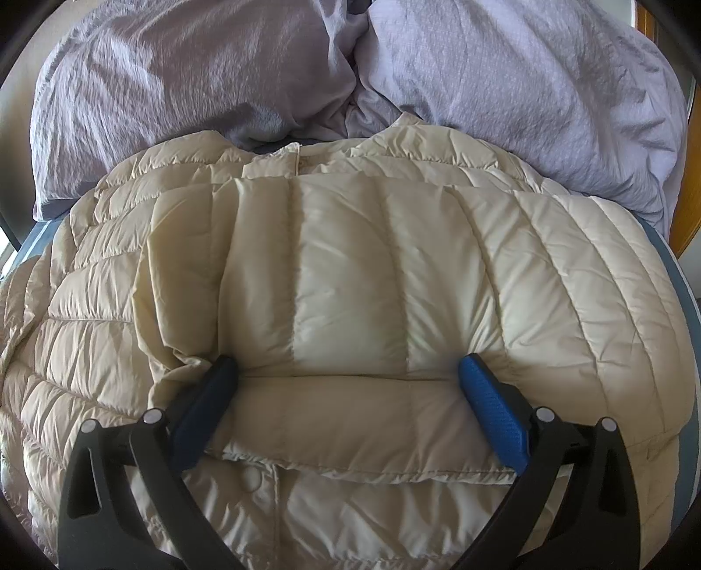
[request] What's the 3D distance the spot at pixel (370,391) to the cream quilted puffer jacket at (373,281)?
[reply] My estimate is 4.1 centimeters.
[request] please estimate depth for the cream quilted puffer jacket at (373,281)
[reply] I'd say 10.1 centimeters.
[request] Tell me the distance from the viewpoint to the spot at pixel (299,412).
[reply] Maybe 8.3 centimeters.
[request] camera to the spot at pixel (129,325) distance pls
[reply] Its depth is about 11.3 centimeters.
